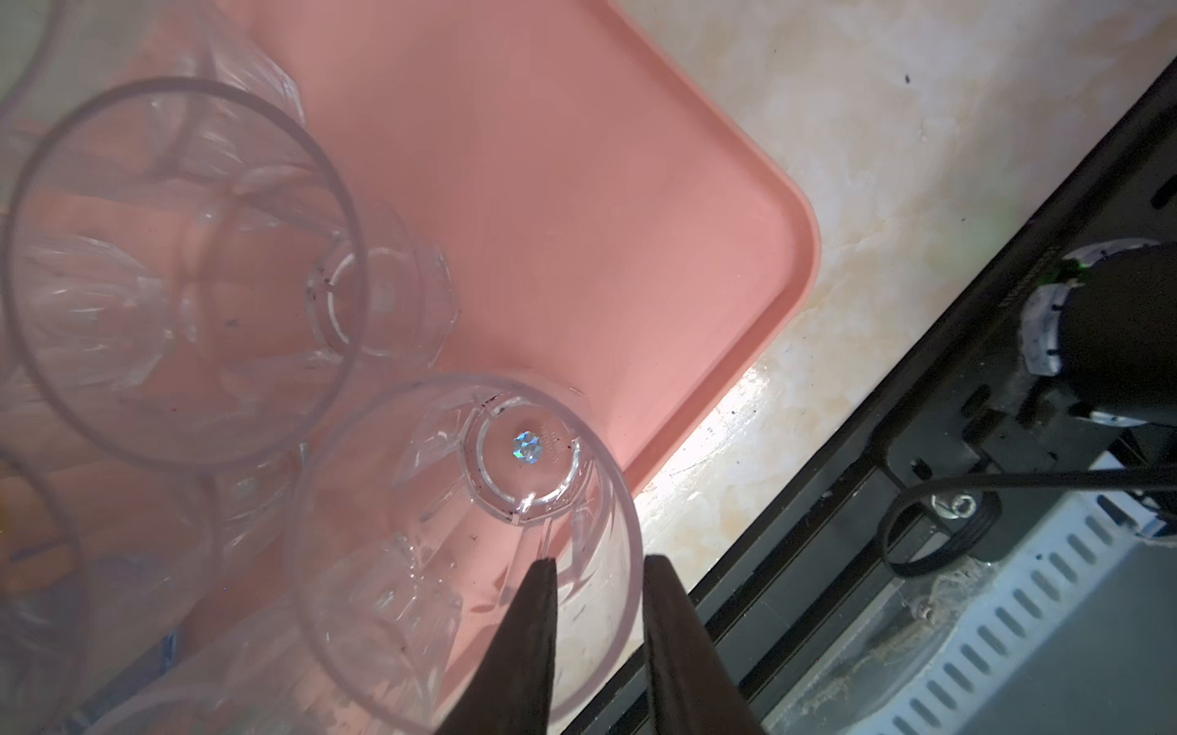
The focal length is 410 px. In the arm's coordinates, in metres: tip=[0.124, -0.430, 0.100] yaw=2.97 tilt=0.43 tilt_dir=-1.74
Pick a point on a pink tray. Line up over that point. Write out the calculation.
Pink tray: at (574, 190)
Going straight down, the gripper lands at: (591, 463)
Error right in the picture ≈ -0.006 m
Error up in the picture ≈ 0.114 m
Picture right, in the arm's axes = (cos(yaw), sin(yaw)) = (cos(2.97), sin(2.97)) = (-0.985, 0.171)
Picture up, in the arm's axes = (-sin(yaw), cos(yaw)) = (-0.171, -0.985)
Move = error right × picture right + error up × picture up = -0.006 × (-0.985, 0.171) + 0.114 × (-0.171, -0.985) = (-0.014, -0.113) m
New position = tip + move = (0.124, -0.430) + (-0.014, -0.113) = (0.110, -0.543) m
Length of the move = √((-0.014)² + (-0.113)²) = 0.114 m
Lined up already (within 0.02 m)? 0.114 ≥ 0.02, so no
